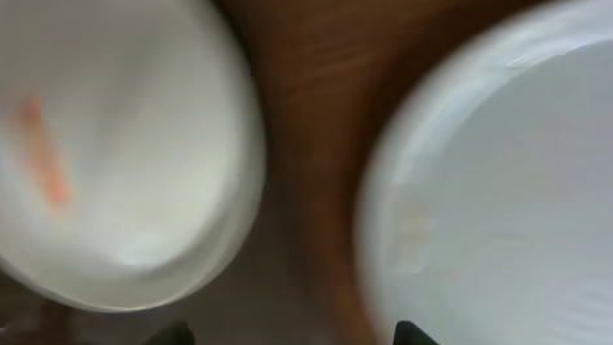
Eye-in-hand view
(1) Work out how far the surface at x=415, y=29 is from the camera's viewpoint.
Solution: 7.3 in.
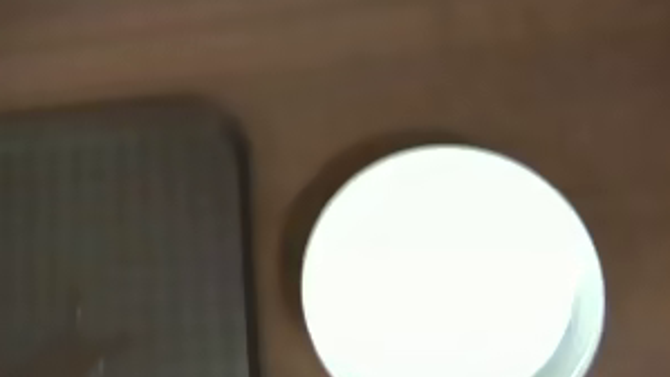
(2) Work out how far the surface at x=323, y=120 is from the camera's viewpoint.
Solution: 21.3 in.
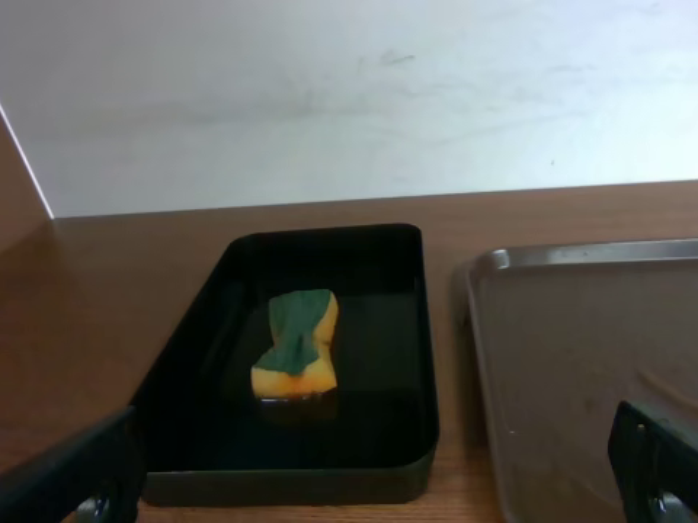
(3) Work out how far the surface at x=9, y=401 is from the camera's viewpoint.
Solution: 15.0 in.
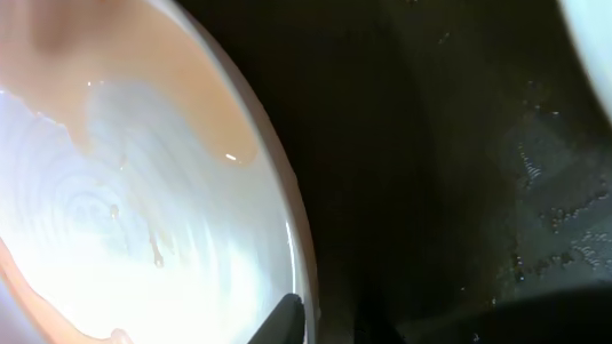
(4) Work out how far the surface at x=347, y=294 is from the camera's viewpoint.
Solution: 3.9 in.
